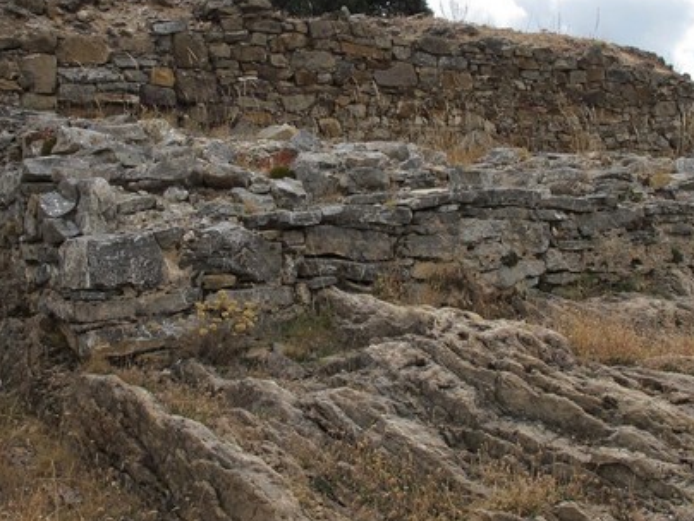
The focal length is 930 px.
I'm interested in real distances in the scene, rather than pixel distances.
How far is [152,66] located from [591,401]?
29.3ft

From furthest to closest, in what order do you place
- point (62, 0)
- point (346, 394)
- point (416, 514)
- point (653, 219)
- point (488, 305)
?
point (62, 0) → point (653, 219) → point (488, 305) → point (346, 394) → point (416, 514)

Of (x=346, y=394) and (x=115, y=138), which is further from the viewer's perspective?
(x=115, y=138)

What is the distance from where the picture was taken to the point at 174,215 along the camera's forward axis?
6.63 m

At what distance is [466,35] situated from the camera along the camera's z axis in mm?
15506

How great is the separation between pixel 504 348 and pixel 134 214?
2.71 metres

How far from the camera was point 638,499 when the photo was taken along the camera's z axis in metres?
4.62

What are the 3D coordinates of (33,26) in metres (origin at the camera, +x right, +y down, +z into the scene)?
(-4.18, -3.12, 12.08)

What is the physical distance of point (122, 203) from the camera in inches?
255

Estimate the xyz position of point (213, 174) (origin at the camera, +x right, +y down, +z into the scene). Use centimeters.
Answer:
(-105, -68, 722)

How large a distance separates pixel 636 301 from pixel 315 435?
3.49 meters

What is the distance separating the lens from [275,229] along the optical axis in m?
6.68

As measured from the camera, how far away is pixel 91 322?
5.71m

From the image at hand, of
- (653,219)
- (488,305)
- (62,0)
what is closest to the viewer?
(488,305)

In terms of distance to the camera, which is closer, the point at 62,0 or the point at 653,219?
the point at 653,219

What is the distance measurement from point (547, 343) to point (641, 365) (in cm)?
59

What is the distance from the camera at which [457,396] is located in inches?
213

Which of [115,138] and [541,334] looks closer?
[541,334]

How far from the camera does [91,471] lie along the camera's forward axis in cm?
515

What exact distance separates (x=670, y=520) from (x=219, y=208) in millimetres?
3692

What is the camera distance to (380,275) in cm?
694

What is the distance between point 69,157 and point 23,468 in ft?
9.41

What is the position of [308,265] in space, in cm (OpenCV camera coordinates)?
(-28, 3, 671)
